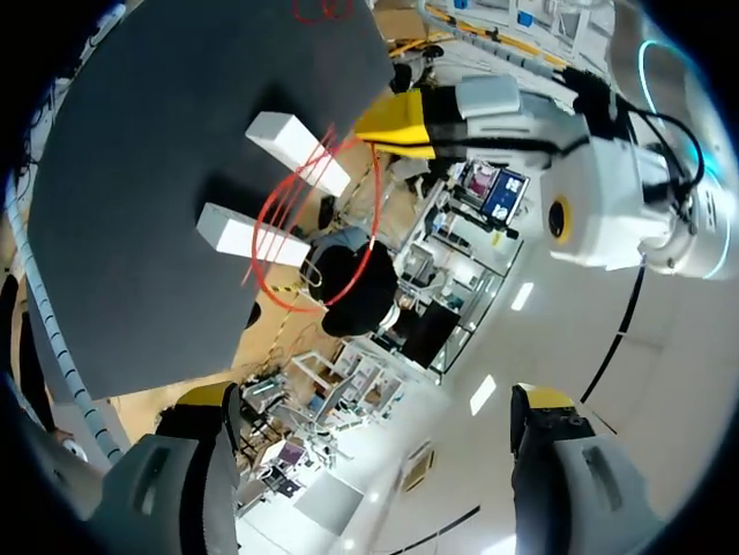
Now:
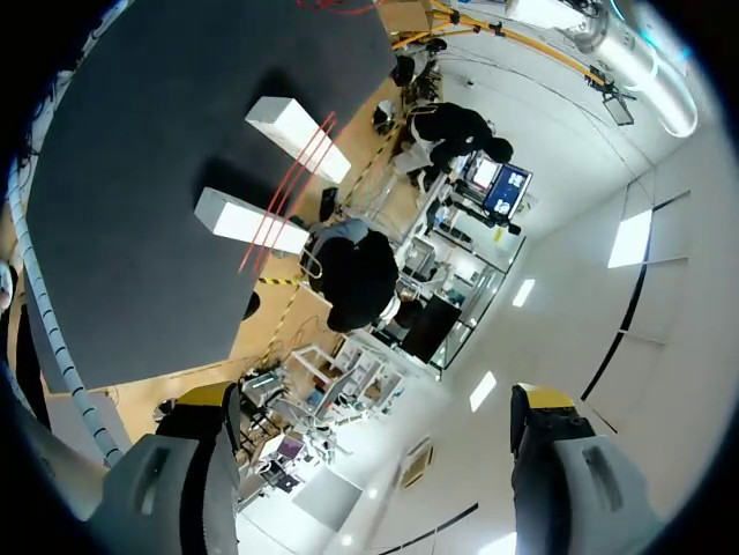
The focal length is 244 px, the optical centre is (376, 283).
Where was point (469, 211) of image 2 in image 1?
[467, 216]
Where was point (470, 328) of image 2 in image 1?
[469, 332]
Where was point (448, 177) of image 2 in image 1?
[446, 184]
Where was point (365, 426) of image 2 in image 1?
[366, 431]
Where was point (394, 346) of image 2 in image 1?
[393, 351]
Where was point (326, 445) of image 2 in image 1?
[326, 450]
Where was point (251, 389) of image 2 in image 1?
[251, 395]
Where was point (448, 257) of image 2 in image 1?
[446, 262]
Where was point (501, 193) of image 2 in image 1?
[499, 198]
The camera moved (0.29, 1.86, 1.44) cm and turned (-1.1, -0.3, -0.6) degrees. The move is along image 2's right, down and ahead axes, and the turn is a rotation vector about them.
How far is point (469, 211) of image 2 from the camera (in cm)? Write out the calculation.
In image 1: (467, 216)
Lens distortion: too large to triangulate
Depth by eye: about 317.5 cm
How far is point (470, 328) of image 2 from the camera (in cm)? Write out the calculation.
In image 1: (469, 332)
Lens distortion: too large to triangulate
Depth by eye: about 591.9 cm
